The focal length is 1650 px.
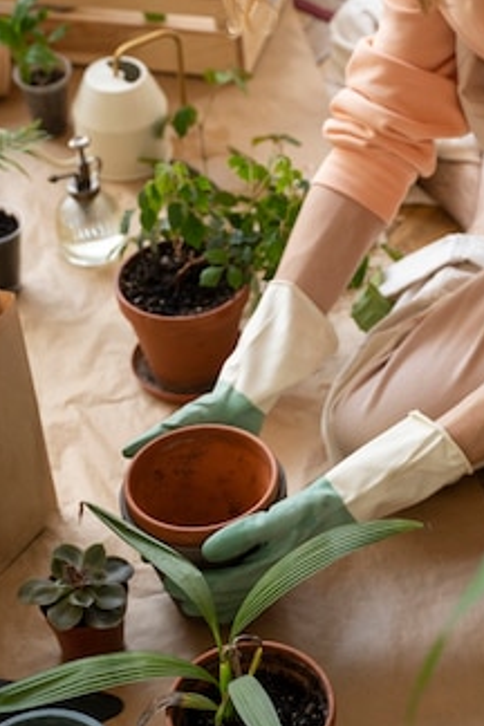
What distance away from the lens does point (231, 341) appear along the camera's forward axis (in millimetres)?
1977

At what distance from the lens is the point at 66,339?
2.09 meters

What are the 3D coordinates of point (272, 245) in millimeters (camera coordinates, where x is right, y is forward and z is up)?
(36, 1944, 139)

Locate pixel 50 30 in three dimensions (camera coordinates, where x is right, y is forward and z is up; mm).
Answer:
(-288, 2476, 500)

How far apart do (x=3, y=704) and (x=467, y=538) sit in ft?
1.95

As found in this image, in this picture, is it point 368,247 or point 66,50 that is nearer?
point 368,247

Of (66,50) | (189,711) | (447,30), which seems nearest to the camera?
(189,711)

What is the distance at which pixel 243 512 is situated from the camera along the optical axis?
1751 mm

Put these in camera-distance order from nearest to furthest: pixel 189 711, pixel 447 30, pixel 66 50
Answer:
pixel 189 711 → pixel 447 30 → pixel 66 50

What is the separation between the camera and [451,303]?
192 centimetres

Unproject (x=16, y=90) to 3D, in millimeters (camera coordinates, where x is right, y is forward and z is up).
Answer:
(-336, 2460, 406)

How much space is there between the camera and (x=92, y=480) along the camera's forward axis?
1.91 m

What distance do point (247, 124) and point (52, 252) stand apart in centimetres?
37

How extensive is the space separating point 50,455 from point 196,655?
352 mm

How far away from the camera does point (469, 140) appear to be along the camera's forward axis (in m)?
2.18

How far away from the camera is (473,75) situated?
1.83 m

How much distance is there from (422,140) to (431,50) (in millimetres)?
110

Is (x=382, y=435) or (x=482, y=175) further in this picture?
(x=482, y=175)

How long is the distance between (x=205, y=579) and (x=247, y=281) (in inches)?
17.6

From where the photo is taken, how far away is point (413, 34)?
1858 millimetres

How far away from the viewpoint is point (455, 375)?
1856mm

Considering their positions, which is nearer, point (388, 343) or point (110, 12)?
point (388, 343)

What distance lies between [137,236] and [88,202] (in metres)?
0.08
